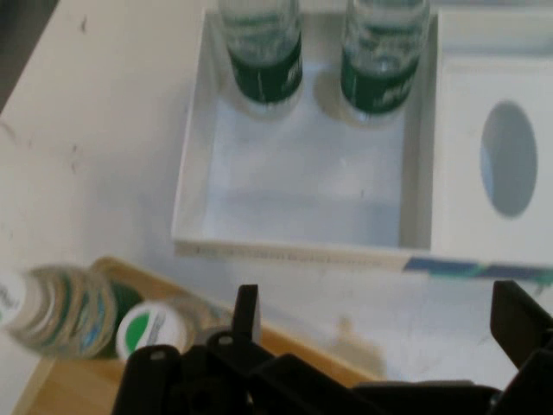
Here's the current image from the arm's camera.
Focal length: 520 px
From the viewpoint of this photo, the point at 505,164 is 406 millimetres away.
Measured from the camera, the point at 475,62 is 407 millimetres away.
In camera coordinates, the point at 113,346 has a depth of 366 millimetres.
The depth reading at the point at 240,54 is 398 millimetres.
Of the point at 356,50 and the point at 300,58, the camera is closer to the point at 356,50.
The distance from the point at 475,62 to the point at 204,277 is 283 millimetres.
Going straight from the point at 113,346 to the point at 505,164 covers 320 millimetres.
